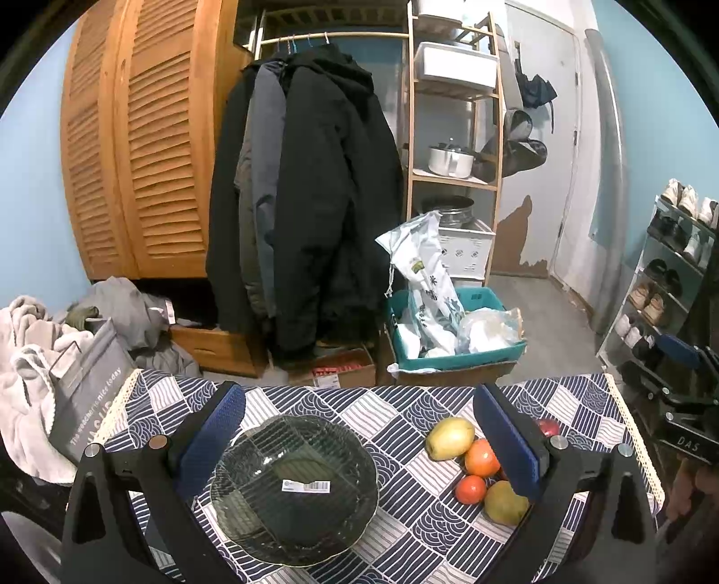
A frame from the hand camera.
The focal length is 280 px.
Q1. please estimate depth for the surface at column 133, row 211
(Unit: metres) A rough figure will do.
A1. 0.60 meters

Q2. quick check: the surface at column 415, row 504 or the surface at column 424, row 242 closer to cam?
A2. The surface at column 415, row 504

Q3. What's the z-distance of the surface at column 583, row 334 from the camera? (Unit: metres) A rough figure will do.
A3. 1.20 meters

